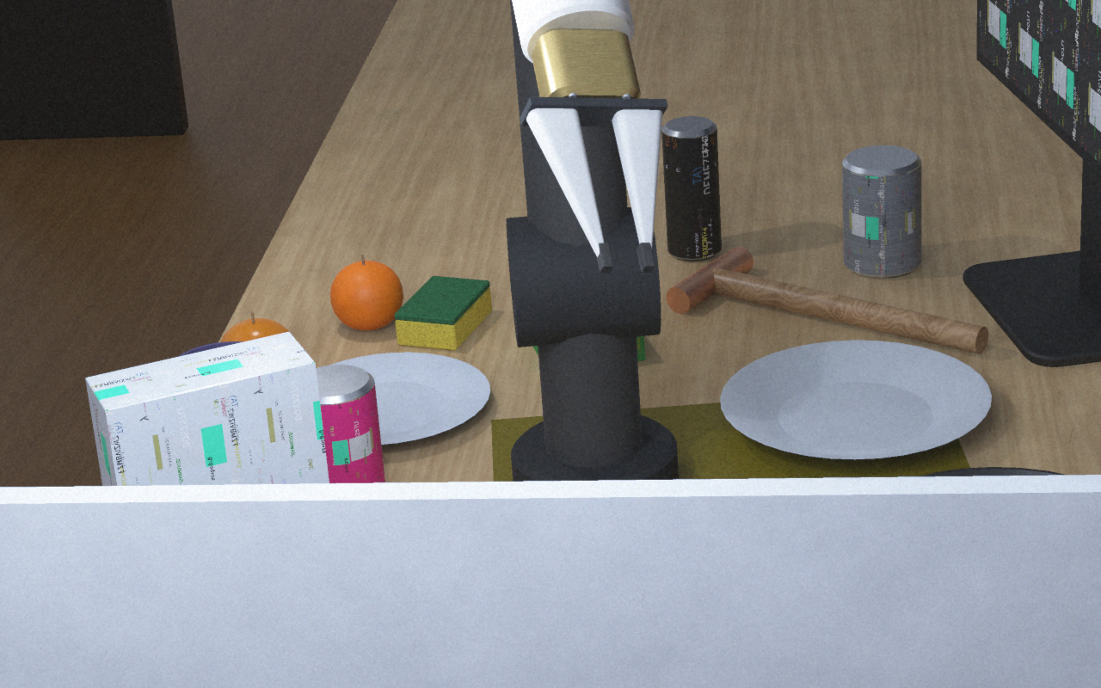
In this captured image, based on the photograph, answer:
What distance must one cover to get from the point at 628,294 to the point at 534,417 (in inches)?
10.55

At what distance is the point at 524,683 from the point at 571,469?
50.9 cm

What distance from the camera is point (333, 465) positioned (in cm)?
188.4

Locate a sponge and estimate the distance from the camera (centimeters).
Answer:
(443,312), 221.8 centimeters

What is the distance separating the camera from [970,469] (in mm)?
1852

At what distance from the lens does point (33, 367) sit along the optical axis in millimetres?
4081

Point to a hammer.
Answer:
(818,304)

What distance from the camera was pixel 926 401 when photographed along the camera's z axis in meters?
2.05

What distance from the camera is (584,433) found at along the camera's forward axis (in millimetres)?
1905

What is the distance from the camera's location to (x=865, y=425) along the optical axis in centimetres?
202.0

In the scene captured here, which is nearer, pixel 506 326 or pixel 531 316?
pixel 531 316

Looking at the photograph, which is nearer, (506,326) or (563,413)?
(563,413)

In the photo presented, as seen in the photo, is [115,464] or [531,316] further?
[531,316]

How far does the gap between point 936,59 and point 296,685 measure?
1655 mm

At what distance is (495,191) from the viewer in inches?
101.51

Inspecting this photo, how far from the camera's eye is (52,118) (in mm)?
5112

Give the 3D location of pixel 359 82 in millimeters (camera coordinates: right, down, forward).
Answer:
(-231, -315, 2938)

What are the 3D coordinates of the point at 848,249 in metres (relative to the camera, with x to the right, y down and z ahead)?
(0.283, -0.089, 2.309)

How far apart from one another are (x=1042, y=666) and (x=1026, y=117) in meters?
1.39
